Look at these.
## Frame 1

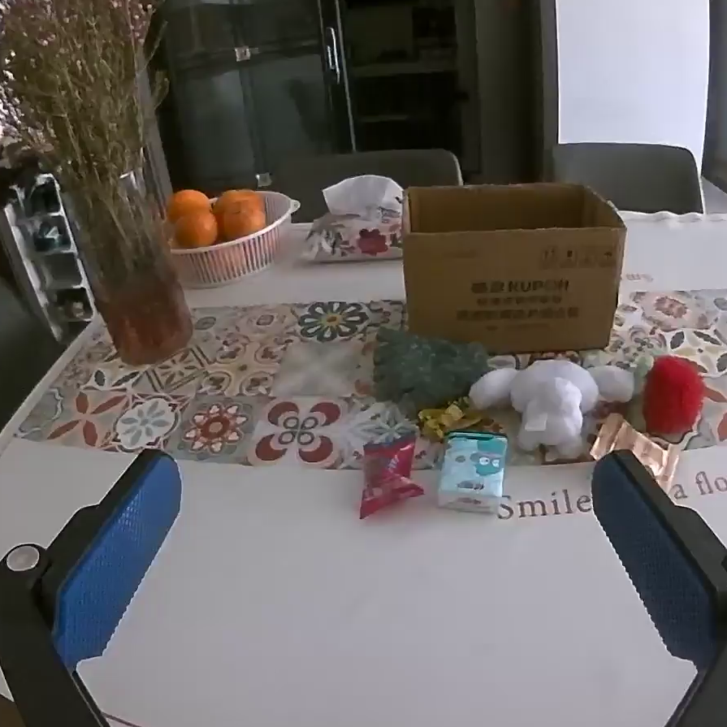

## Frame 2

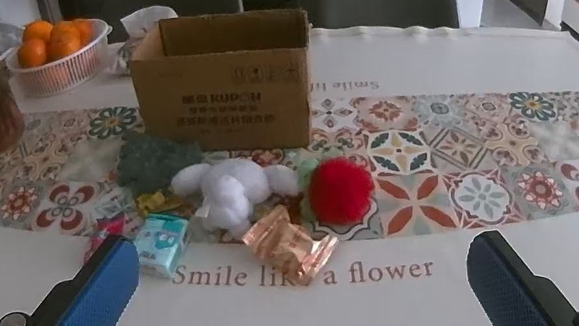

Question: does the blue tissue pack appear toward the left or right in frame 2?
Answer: Left

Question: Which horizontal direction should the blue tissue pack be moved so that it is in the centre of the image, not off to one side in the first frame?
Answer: Left

